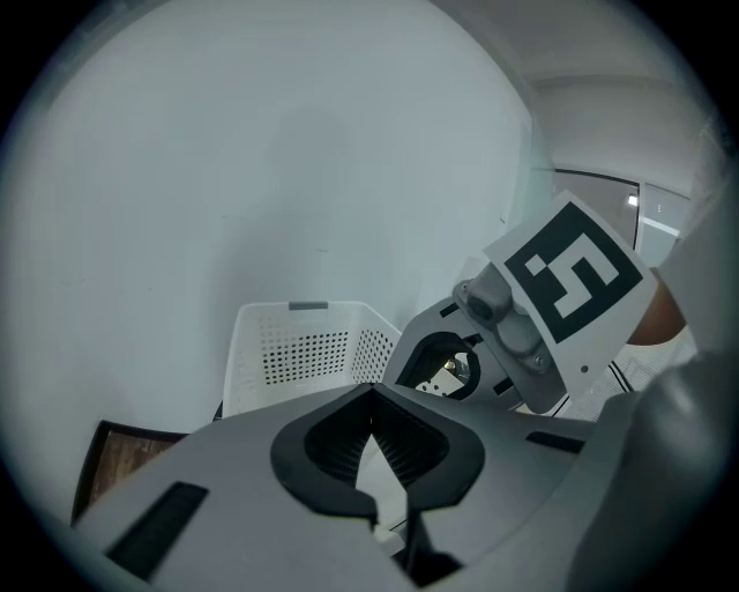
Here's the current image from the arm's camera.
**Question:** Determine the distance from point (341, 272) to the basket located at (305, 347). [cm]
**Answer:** It's about 29.7 centimeters.

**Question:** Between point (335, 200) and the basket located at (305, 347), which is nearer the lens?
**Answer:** The basket located at (305, 347), it seems.

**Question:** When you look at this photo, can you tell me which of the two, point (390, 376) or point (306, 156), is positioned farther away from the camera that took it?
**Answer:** Looks like point (306, 156).

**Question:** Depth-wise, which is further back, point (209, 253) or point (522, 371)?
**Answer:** That's point (209, 253).

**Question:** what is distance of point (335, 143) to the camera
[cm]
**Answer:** Approximately 40.6 centimeters.

